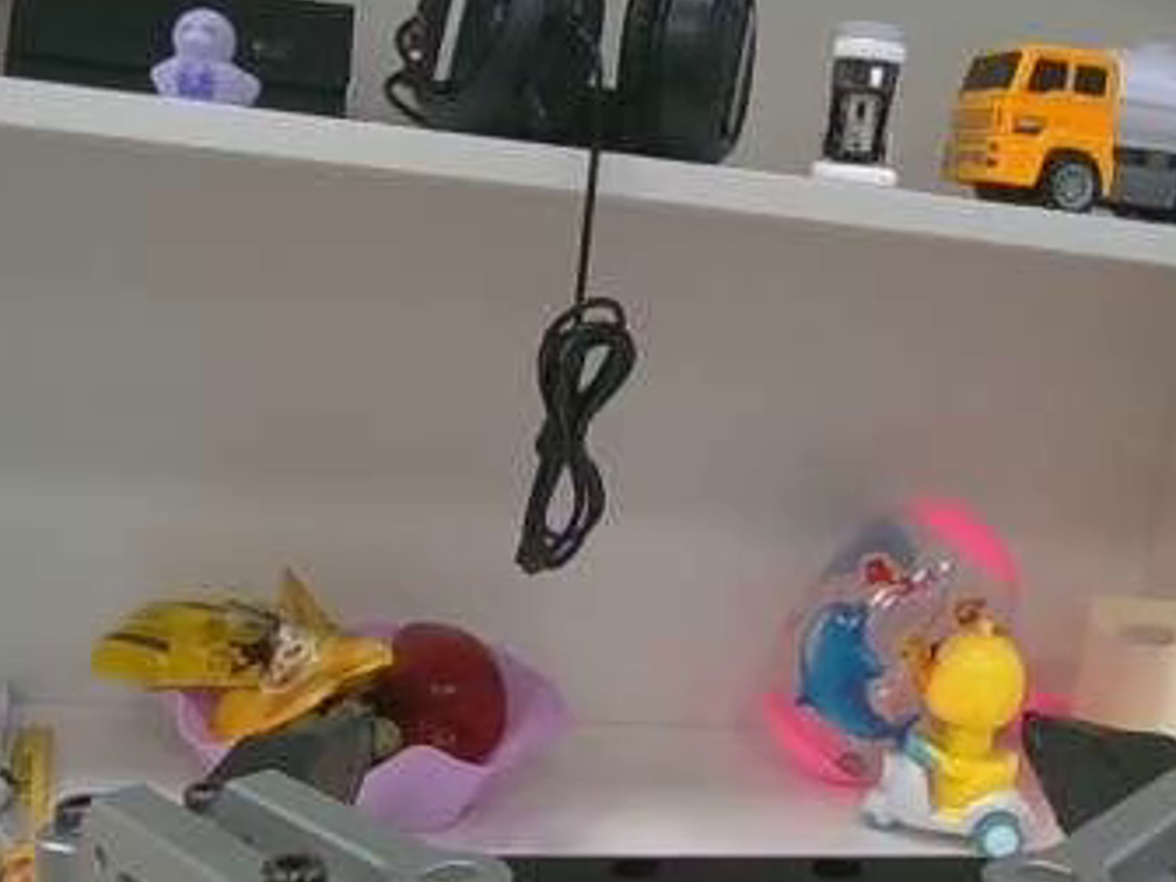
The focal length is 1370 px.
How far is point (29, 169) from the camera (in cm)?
75.7
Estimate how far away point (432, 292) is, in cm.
81.2
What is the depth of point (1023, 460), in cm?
90.7
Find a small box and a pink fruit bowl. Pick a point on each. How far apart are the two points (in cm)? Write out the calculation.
Small box: pixel (85, 26), depth ≈ 66.7 cm
Pink fruit bowl: pixel (421, 789), depth ≈ 65.9 cm
Gap across the image ≈ 40.6 cm
Depth gap = 66.7 - 65.9 = 0.8 cm
Total distance = √(gap across the image² + depth gap²) = √(40.6² + 0.8²) = 40.6 cm
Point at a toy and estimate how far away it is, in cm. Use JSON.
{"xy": [1160, 131], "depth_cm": 70.8}
